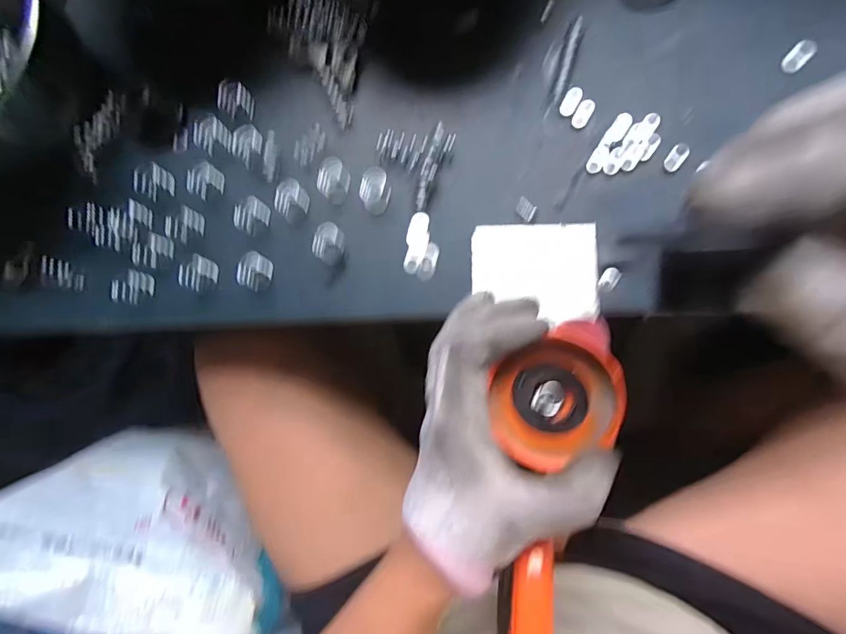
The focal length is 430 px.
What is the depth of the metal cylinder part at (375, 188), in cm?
28.0
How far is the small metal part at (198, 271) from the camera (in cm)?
29.0
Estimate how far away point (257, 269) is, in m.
0.28
